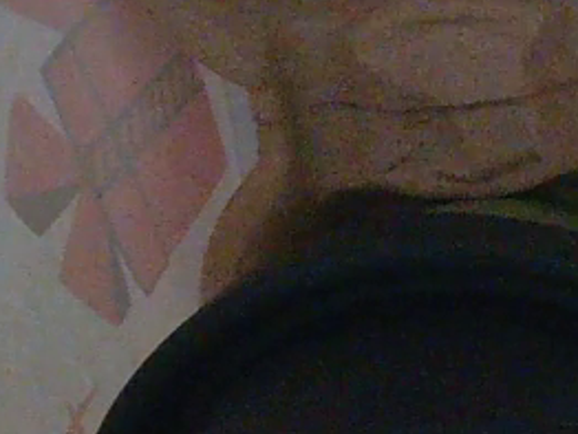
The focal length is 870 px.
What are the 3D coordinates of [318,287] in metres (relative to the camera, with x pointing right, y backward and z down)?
(0.003, -0.082, 0.007)

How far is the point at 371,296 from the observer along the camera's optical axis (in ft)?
0.267

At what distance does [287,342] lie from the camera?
8.3 centimetres

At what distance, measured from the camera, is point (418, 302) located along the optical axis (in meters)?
0.081

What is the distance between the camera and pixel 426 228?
0.083 meters

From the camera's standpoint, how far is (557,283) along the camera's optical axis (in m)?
0.077

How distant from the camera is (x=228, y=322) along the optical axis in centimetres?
8.4

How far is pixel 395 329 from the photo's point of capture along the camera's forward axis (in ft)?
0.257

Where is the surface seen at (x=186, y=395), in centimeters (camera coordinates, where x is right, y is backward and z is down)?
(-1.0, -8.7, 1.8)

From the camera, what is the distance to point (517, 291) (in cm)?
7.8

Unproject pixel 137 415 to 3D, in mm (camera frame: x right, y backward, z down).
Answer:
(-14, -88, 20)

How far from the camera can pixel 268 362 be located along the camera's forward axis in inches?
3.26
